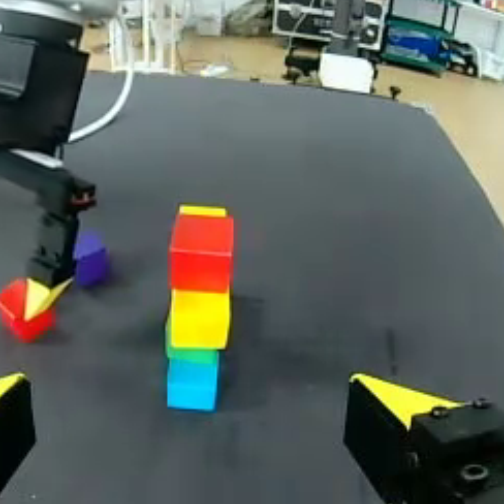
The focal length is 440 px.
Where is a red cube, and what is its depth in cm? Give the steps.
Pixel: (203, 238)
Endpoints: (199, 289), (204, 215)
Span in pixels = sqrt((204 - 199)^2 + (289 - 215)^2) = 74 px
True span ≈ 3.9 cm
Depth = focal length * true span / span in pixels = 440 * 3.9 / 74 = 23.2 cm
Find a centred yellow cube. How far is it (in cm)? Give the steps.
Pixel: (199, 315)
Endpoints: (170, 319), (230, 319)
Span in pixels = 230 - 170 = 60 px
True span ≈ 3.2 cm
Depth = focal length * true span / span in pixels = 440 * 3.2 / 60 = 23.5 cm
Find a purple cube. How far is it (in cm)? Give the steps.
Pixel: (89, 253)
Endpoints: (91, 232), (91, 286)
Span in pixels = 286 - 232 = 54 px
True span ≈ 4.4 cm
Depth = focal length * true span / span in pixels = 440 * 4.4 / 54 = 35.9 cm
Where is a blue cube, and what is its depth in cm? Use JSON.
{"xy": [195, 383], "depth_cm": 25.4}
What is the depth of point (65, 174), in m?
0.24
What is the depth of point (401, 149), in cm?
55.6
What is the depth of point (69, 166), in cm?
49.1
